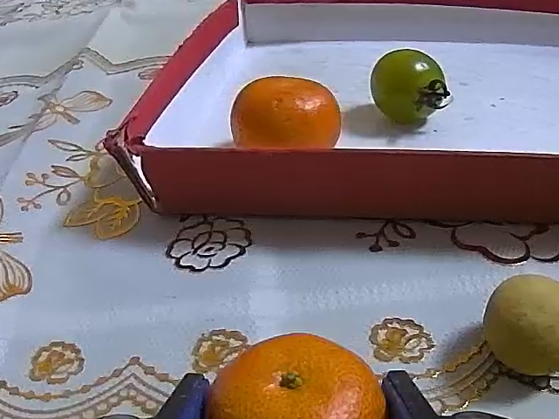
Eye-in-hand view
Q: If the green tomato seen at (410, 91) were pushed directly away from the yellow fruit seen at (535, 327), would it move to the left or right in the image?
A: left
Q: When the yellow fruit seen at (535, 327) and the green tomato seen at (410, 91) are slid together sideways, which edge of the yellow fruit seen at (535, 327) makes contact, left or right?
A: left
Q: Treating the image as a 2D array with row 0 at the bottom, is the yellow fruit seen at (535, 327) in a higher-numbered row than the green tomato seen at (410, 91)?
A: no
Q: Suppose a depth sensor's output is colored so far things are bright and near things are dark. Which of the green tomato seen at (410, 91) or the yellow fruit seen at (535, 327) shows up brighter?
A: the green tomato
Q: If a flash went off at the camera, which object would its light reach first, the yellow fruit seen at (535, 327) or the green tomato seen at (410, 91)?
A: the yellow fruit
